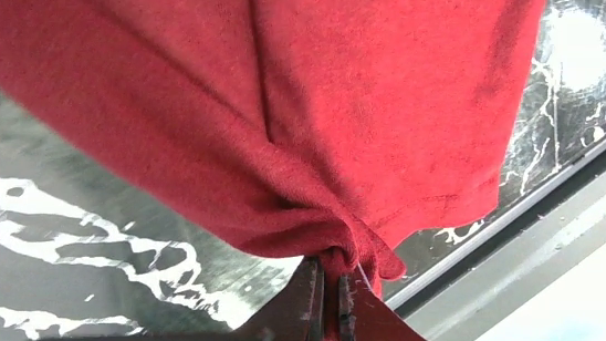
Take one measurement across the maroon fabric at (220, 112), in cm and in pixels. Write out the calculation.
Actual span ≈ 18.9 cm
Edge pixels: (32, 112), (515, 112)
Span in the image = 515 − 32 = 483 px
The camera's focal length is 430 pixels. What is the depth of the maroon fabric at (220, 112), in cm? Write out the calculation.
Depth = focal length × actual span ÷ span in the image = 430 × 18.9 ÷ 483 = 16.8 cm
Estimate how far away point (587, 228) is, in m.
0.358
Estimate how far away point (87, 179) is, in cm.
14.6
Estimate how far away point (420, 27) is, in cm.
16.0
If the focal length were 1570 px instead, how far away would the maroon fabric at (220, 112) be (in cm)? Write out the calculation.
Depth = focal length × actual span ÷ span in the image = 1570 × 18.9 ÷ 483 = 61.4 cm
